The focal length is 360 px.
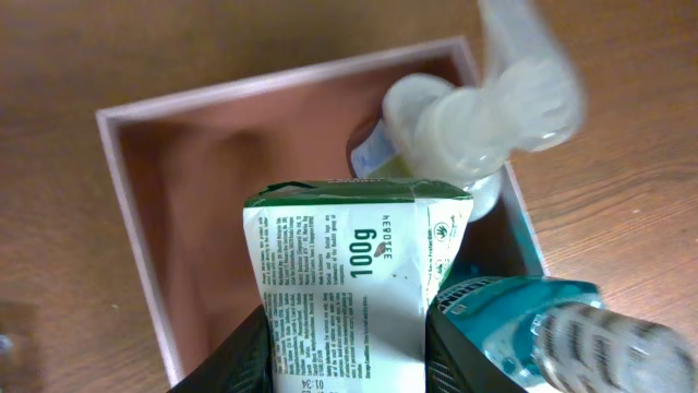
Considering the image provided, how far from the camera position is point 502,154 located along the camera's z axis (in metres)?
0.150

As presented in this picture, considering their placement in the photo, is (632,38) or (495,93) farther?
(632,38)

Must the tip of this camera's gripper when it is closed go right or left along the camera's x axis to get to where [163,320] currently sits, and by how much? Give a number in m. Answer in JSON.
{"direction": "left", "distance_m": 0.080}

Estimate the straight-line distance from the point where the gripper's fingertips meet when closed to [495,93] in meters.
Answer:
0.090

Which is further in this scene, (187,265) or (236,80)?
(236,80)

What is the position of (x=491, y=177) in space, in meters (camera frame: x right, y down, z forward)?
(0.071, -0.010, 0.178)

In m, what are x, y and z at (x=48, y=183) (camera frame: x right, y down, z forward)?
(-0.196, -0.009, 0.228)

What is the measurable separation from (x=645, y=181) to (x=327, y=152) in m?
0.310

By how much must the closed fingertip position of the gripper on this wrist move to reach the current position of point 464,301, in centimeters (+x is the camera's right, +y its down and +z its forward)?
(5.6, 1.7, 7.5)

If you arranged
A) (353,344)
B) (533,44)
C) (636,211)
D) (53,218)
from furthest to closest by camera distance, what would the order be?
(636,211), (53,218), (533,44), (353,344)

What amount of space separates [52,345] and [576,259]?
0.397m

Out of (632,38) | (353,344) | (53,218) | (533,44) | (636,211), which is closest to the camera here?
(353,344)

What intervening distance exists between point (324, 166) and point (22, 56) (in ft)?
0.703

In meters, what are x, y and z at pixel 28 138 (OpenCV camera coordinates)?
(-0.210, -0.039, 0.229)

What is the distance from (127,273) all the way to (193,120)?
11.9 cm

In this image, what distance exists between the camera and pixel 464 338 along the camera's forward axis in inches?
2.85

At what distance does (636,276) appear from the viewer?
324 millimetres

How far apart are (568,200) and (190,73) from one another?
332 millimetres

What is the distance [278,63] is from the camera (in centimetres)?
27.3

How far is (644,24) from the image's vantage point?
364 mm

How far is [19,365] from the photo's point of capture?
0.213 m

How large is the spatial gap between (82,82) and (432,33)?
0.271 meters

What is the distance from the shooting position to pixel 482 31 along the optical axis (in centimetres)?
31.8

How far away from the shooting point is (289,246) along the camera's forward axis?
3.09 inches

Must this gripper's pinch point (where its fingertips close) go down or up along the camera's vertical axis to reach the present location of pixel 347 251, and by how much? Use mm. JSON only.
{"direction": "up", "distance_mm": 22}

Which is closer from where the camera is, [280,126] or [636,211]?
[280,126]

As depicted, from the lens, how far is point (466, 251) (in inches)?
10.48
